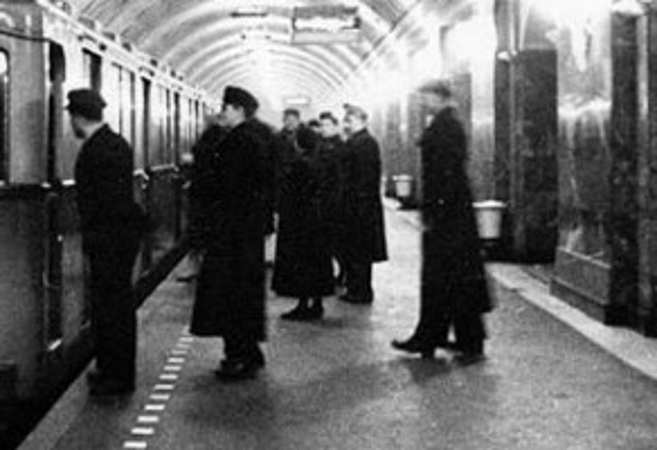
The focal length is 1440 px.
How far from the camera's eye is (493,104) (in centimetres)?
1811

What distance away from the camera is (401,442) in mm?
6782

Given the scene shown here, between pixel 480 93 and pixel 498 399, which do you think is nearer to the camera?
pixel 498 399

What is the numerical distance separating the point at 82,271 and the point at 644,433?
3.48 m

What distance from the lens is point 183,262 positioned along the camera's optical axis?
18043 millimetres

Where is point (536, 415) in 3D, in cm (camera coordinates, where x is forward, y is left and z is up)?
(754, -105, -96)

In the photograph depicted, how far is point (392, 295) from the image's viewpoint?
13.5 m

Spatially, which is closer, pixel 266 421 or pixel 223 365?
pixel 266 421

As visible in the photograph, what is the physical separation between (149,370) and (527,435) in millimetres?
2736

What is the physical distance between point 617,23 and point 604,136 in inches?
37.2

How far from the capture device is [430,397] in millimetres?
8002

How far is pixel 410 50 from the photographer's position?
3003 cm

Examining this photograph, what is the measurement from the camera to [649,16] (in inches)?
426

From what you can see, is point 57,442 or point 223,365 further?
point 223,365

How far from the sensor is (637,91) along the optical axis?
36.6 feet

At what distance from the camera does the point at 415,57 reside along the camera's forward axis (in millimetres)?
29361

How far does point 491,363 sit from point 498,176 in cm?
895

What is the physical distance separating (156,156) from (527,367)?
22.1 feet

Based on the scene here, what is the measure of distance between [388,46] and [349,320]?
75.2 feet

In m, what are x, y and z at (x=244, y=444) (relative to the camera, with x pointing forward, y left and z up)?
(6.69, 0.39, -1.00)

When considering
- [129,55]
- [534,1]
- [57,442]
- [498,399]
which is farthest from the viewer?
[534,1]

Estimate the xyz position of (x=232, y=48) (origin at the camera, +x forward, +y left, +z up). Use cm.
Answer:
(4905, 326, 605)

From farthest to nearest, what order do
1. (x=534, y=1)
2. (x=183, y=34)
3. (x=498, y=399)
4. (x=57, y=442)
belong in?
(x=183, y=34) → (x=534, y=1) → (x=498, y=399) → (x=57, y=442)
